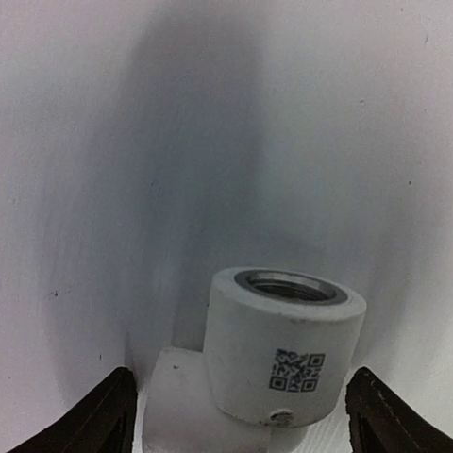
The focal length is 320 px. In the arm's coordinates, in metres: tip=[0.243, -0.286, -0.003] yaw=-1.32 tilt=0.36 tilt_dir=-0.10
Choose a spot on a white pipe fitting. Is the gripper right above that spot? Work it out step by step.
White pipe fitting: at (282, 344)
Where the gripper would land: (246, 384)
Error right in the picture ≈ 0.003 m
Error up in the picture ≈ 0.031 m
Picture right, in the arm's axes = (cos(yaw), sin(yaw)) = (cos(-1.32), sin(-1.32)) = (0.248, -0.969)
Picture up, in the arm's axes = (-sin(yaw), cos(yaw)) = (0.969, 0.248)
Move = error right · picture right + error up · picture up = 0.003 · (0.248, -0.969) + 0.031 · (0.969, 0.248) = (0.031, 0.005) m
New position = tip + move = (0.243, -0.286) + (0.031, 0.005) = (0.274, -0.281) m
Distance to move = √(0.031² + 0.005²) = 0.031 m
Lined up (within 0.02 m)? 0.031 ≥ 0.02, so no
